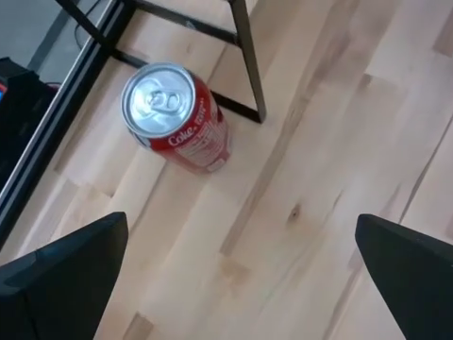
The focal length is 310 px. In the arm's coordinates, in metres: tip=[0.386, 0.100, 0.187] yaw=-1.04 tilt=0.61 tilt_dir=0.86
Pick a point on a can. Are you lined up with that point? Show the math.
Can: at (176, 121)
Going straight down, the gripper lands at: (271, 236)
Error right in the image ~ -0.052 m
Error up in the image ~ 0.073 m
Image right, in the arm's axes = (cos(yaw), sin(yaw)) = (cos(-1.04), sin(-1.04)) = (0.506, -0.862)
Image up, in the arm's axes = (-sin(yaw), cos(yaw)) = (0.862, 0.506)
Move = error right * image right + error up * image up = -0.052 * (0.506, -0.862) + 0.073 * (0.862, 0.506) = (0.037, 0.082) m
Goal = tip + move = (0.386, 0.100) + (0.037, 0.082) = (0.423, 0.182) m
Length of the move = sqrt(0.037**2 + 0.082**2) = 0.090 m
Lined up (within 0.02 m)? 0.090 >= 0.02, so no
